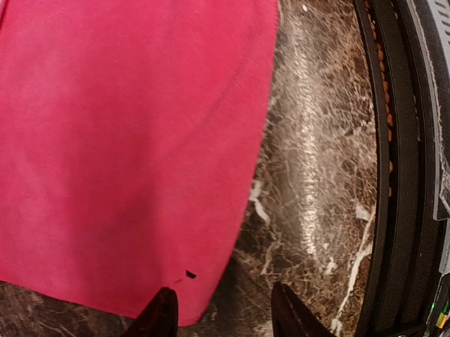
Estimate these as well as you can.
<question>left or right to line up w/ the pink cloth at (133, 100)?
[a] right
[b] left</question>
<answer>[b] left</answer>
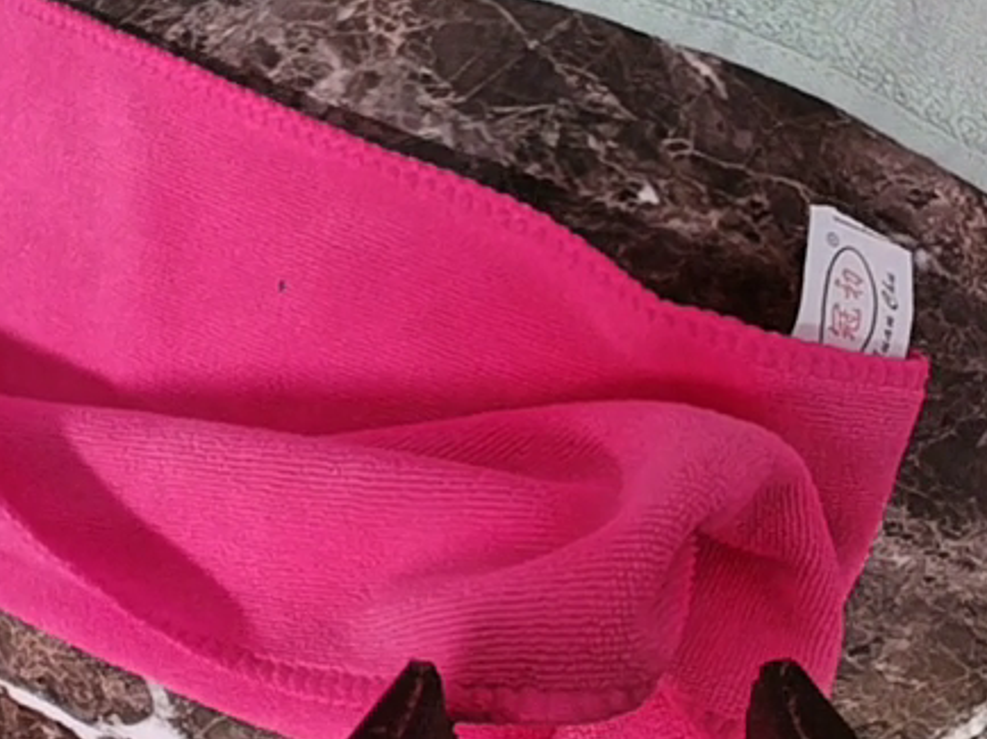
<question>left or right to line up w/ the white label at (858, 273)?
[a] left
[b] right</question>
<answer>[b] right</answer>
